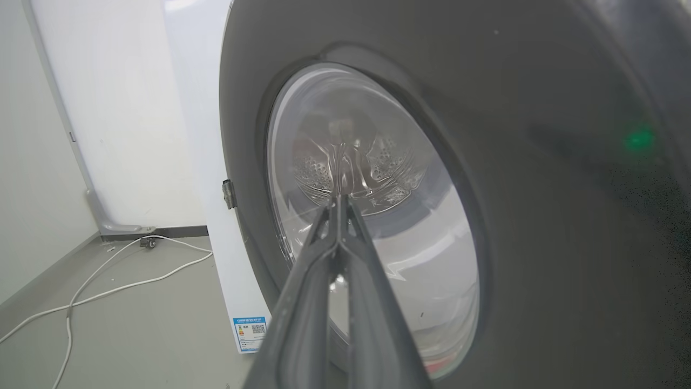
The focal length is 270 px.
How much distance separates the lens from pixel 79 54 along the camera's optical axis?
0.82 meters

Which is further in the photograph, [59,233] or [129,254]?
[129,254]

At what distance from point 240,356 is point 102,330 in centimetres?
42.5

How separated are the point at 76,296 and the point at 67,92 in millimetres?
685

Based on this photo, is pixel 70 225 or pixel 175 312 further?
pixel 70 225

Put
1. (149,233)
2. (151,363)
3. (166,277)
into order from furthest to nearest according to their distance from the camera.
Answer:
(149,233) → (166,277) → (151,363)

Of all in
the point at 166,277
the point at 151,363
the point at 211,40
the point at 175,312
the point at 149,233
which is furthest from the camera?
the point at 149,233

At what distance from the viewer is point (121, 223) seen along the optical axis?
3.514ft

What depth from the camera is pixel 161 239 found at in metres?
1.11

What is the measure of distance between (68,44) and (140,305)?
2.846 feet

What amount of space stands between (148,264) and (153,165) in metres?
0.37

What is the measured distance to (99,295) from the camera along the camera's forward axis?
32.37 inches

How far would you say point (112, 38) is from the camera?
2.651 ft

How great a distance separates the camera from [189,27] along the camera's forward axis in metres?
0.36

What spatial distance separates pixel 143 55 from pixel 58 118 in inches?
15.02

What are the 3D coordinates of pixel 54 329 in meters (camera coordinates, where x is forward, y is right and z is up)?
(0.696, -0.816, -0.405)

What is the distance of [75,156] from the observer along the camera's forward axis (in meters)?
0.93

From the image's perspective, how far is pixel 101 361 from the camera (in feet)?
2.04

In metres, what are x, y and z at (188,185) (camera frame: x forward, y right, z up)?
(1.031, -0.606, 0.008)

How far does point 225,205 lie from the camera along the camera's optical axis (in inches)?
18.13

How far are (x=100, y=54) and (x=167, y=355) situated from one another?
94.2 cm

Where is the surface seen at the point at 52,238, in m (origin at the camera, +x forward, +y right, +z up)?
(0.848, -0.983, -0.174)

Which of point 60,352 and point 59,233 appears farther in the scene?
point 59,233
